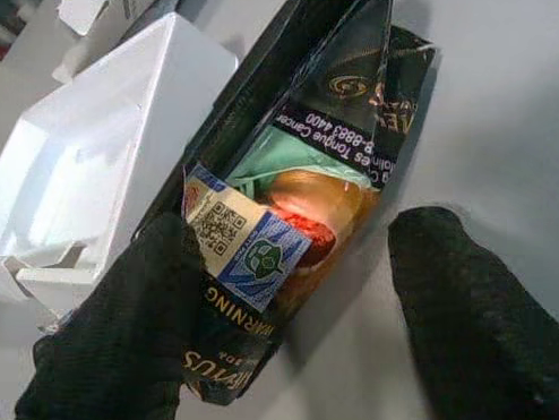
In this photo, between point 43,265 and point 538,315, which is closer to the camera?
point 538,315

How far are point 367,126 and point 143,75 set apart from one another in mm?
119

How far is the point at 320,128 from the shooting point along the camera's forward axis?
10.7 centimetres

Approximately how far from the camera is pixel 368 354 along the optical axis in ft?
0.323

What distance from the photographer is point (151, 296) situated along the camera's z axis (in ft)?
0.248

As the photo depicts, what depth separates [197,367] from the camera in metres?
0.106

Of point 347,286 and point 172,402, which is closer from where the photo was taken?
point 172,402

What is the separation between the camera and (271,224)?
103 mm

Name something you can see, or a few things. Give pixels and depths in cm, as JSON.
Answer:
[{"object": "crushed dark carton", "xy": [316, 145], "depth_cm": 10.7}]

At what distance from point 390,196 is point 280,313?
38 millimetres

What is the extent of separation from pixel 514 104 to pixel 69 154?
22.2cm

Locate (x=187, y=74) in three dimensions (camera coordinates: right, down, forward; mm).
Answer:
(-33, -48, 160)

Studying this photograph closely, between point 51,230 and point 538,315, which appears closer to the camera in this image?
point 538,315

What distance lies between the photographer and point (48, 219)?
0.234 metres

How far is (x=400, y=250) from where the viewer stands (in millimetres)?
100

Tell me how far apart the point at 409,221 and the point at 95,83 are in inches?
6.46

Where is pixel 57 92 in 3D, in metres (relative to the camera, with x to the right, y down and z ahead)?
(-0.111, -0.058, 0.219)

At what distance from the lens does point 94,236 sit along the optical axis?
197mm
